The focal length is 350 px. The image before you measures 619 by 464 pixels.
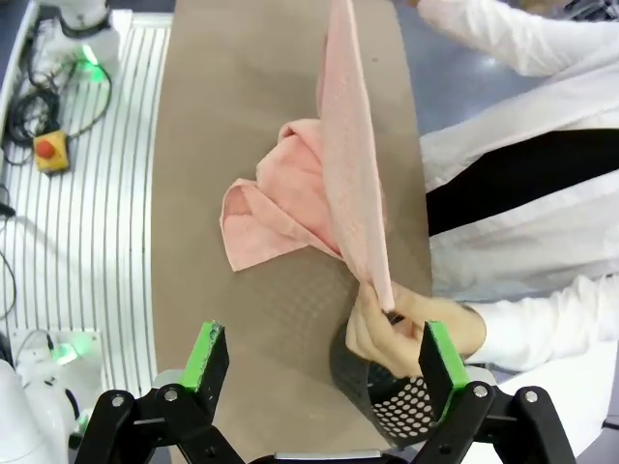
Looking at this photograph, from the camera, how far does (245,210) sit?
2.072ft

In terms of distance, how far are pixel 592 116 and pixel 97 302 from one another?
998 mm

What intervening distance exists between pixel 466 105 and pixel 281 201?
2048 millimetres

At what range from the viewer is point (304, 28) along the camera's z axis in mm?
732

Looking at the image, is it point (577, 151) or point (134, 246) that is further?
point (134, 246)

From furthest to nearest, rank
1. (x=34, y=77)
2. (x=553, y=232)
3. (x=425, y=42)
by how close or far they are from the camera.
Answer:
(x=425, y=42) > (x=34, y=77) > (x=553, y=232)

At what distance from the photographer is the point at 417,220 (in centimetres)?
77.0

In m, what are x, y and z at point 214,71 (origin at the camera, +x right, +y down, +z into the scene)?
(-0.201, -0.348, 0.648)

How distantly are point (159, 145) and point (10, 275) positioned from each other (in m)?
0.47

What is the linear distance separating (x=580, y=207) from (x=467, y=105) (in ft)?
6.50

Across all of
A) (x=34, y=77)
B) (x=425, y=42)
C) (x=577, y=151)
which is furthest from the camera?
(x=425, y=42)

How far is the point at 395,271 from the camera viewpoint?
737 millimetres

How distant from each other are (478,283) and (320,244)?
339mm

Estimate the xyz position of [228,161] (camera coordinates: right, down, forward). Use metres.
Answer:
(-0.156, -0.146, 0.640)

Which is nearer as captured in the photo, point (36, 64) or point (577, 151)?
point (577, 151)

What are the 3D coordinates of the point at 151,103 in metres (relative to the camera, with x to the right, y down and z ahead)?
(-0.382, -0.323, 0.733)

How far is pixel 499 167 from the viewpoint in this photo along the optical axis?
589 millimetres

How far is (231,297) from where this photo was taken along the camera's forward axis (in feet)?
2.03

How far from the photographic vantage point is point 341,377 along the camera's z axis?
1.937 ft

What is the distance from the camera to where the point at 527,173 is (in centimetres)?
53.3

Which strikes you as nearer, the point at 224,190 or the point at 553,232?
the point at 553,232

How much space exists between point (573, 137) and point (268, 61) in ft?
2.03

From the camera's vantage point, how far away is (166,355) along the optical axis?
0.57 meters
